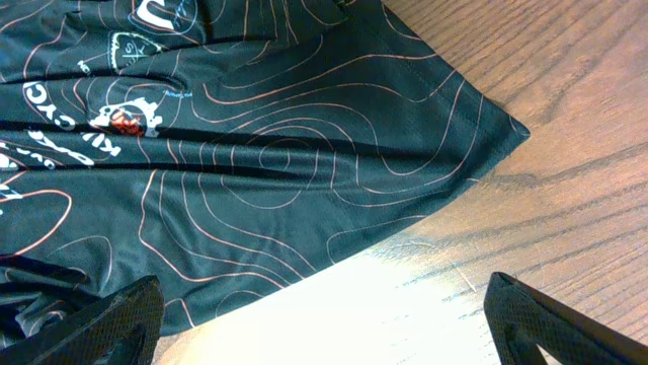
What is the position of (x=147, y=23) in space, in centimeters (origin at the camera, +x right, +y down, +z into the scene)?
(-12.1, -11.0, 22.7)

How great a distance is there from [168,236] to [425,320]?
0.626 feet

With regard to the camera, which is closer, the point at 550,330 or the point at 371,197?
the point at 550,330

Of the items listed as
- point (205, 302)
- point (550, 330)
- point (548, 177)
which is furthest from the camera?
point (205, 302)

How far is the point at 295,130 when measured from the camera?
0.225 m

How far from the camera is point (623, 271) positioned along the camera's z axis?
213mm

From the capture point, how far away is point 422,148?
21.8 centimetres

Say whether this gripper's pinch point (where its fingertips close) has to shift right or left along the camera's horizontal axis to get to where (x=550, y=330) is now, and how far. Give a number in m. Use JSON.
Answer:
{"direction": "right", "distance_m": 0.048}

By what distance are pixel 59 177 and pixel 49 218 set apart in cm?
3.2

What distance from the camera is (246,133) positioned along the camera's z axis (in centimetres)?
22.8

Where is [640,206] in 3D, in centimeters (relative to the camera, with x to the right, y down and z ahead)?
(20.5, 1.6, 21.0)

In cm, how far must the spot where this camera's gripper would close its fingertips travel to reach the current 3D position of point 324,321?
15.1

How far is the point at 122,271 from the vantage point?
240mm

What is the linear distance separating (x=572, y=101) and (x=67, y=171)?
35.2 centimetres

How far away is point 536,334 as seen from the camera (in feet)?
0.237

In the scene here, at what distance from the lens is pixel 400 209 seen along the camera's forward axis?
0.729 ft

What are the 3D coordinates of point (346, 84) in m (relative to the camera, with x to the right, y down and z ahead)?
(0.017, -0.065, 0.220)

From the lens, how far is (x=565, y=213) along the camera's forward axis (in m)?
0.214

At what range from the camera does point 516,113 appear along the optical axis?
0.212 meters

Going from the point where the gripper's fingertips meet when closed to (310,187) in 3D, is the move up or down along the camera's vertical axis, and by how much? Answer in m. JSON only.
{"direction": "up", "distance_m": 0.031}

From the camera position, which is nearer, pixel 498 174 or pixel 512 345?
pixel 512 345

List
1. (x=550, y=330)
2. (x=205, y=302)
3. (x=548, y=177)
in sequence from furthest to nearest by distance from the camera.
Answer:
(x=205, y=302)
(x=548, y=177)
(x=550, y=330)

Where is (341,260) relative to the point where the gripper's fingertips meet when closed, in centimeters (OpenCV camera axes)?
(1.4, 2.0, 13.3)

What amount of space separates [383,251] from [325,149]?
80mm

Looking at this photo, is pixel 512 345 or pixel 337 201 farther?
pixel 337 201

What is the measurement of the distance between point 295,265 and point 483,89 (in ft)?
0.566

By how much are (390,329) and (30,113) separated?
302 mm
